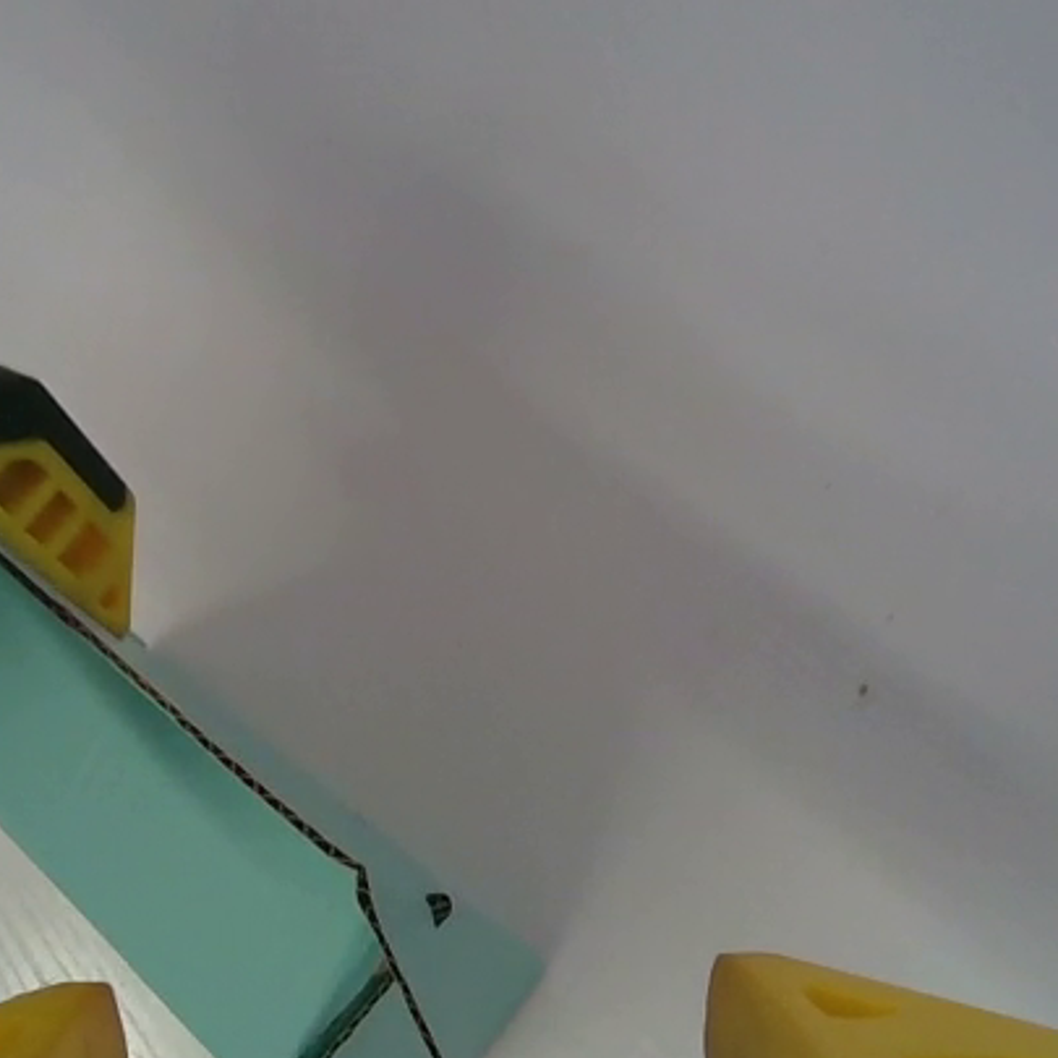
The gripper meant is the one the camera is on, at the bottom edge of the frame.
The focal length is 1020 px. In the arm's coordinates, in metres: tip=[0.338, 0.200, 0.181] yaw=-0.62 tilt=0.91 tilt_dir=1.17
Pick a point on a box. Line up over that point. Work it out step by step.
Box: at (197, 839)
Where the gripper would land: (586, 1055)
Error right in the picture ≈ -0.041 m
Error up in the picture ≈ 0.028 m
Picture right, in the arm's axes = (cos(yaw), sin(yaw)) = (cos(-0.62), sin(-0.62)) = (0.814, -0.581)
Picture up, in the arm's axes = (-sin(yaw), cos(yaw)) = (0.581, 0.814)
Move = error right × picture right + error up × picture up = -0.041 × (0.814, -0.581) + 0.028 × (0.581, 0.814) = (-0.017, 0.047) m
Target = tip + move = (0.338, 0.200) + (-0.017, 0.047) = (0.321, 0.247) m
Distance to move = √((-0.017)² + 0.047²) = 0.050 m
Lined up before the move (within 0.02 m)? 0.050 ≥ 0.02, so no
